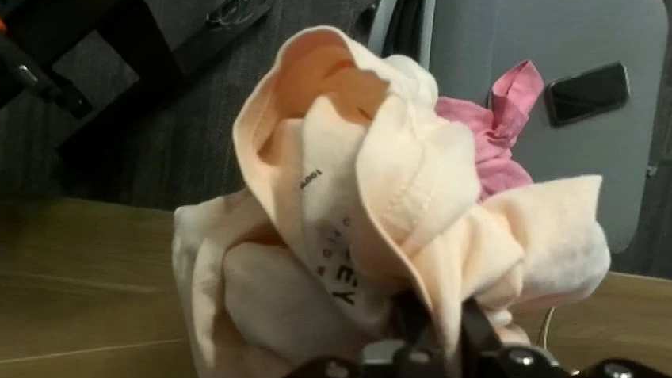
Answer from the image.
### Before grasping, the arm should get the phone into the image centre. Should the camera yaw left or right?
Right

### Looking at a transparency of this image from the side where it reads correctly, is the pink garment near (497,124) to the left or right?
Right

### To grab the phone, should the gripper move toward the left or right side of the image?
Right

